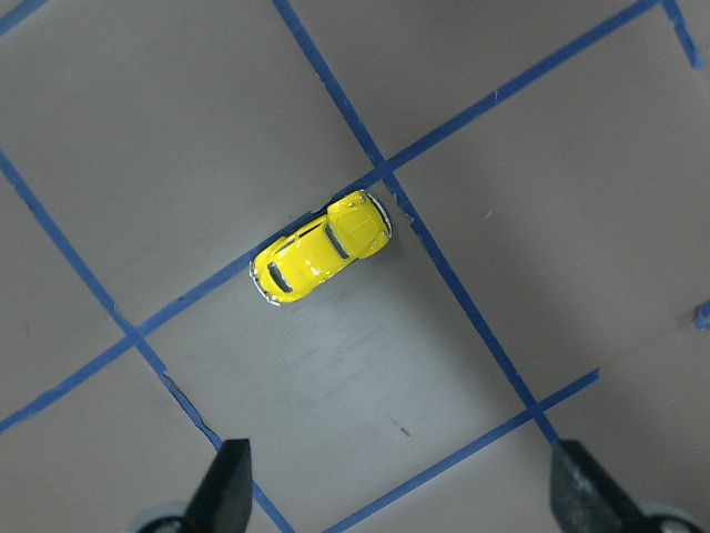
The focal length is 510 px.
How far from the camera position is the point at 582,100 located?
0.389 meters

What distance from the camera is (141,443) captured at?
438 millimetres

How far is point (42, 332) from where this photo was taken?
1.372 feet

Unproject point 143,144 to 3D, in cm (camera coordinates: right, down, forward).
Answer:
(-16.3, -9.4, 39.1)

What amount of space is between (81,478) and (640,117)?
1.789 ft

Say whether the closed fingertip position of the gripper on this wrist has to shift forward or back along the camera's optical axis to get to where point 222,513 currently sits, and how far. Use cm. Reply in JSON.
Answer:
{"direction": "back", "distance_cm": 4.4}

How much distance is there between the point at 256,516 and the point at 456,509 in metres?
0.176

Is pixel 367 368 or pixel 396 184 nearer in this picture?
pixel 396 184

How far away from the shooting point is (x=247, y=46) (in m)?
0.379

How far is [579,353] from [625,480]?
0.128 meters

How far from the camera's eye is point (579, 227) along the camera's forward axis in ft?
1.338

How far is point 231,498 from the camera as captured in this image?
12.5 centimetres

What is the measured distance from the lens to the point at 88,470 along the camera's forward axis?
442 mm

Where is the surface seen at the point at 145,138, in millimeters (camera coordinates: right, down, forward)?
(-161, -99, 390)

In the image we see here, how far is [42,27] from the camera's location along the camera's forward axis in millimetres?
374

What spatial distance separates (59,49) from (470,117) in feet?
1.015

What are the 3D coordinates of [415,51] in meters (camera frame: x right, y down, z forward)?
(0.043, -0.161, 0.381)

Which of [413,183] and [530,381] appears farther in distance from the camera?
[530,381]

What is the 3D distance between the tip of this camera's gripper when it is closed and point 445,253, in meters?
0.266

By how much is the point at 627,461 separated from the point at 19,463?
0.526 metres

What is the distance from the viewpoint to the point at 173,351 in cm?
42.3

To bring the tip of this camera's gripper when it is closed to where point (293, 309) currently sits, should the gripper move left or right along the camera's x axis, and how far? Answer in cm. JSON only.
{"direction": "left", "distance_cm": 6.5}

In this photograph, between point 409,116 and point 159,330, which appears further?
point 159,330

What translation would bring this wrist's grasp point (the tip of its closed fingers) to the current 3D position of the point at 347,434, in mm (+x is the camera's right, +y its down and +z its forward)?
(-21, 84, 279)

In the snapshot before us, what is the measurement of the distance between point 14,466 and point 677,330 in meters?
0.572
